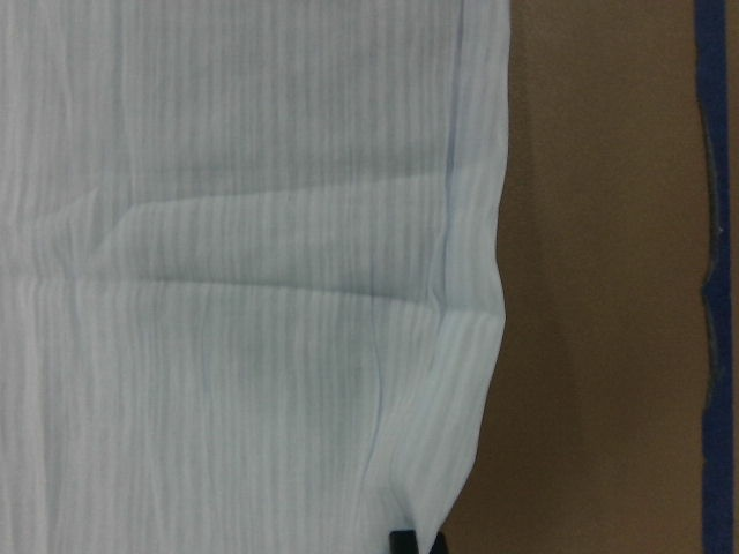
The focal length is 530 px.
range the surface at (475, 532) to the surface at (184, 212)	146 millimetres
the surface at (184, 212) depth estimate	183 millimetres
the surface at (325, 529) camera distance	180 millimetres
